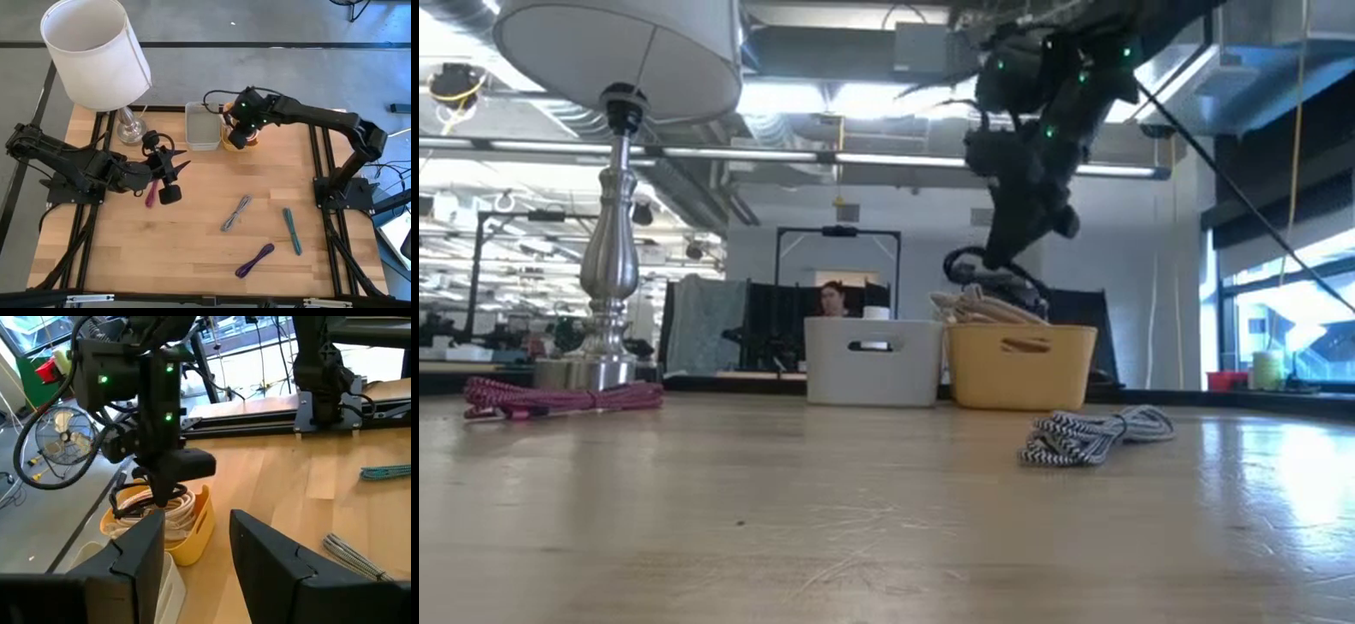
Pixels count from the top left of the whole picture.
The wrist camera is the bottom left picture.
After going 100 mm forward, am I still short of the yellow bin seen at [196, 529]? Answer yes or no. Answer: yes
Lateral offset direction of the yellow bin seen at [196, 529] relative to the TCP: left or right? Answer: right
